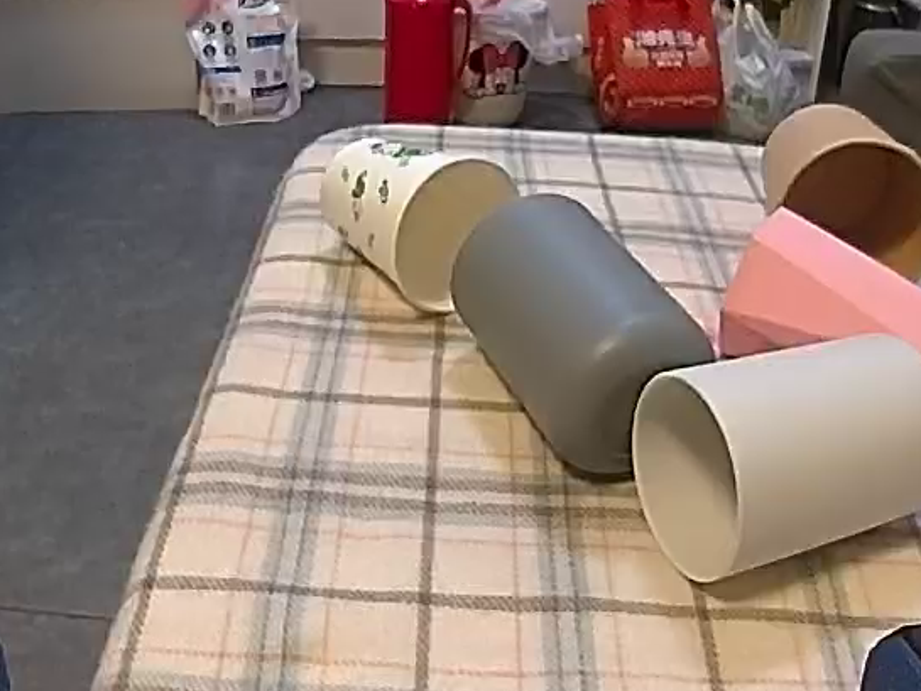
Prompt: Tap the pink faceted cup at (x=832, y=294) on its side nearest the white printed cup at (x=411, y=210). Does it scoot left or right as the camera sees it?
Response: Right

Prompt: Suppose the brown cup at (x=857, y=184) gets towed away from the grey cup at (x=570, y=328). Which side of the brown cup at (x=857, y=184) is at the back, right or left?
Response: Left

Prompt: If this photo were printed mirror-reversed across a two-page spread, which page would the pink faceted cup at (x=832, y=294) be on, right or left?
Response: Left

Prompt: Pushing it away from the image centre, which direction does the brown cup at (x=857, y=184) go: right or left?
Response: Right

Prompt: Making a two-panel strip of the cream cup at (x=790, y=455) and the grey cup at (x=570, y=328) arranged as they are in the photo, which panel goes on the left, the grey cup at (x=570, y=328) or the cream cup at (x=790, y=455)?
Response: The grey cup

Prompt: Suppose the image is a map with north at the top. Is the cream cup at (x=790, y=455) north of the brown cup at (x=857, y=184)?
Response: No

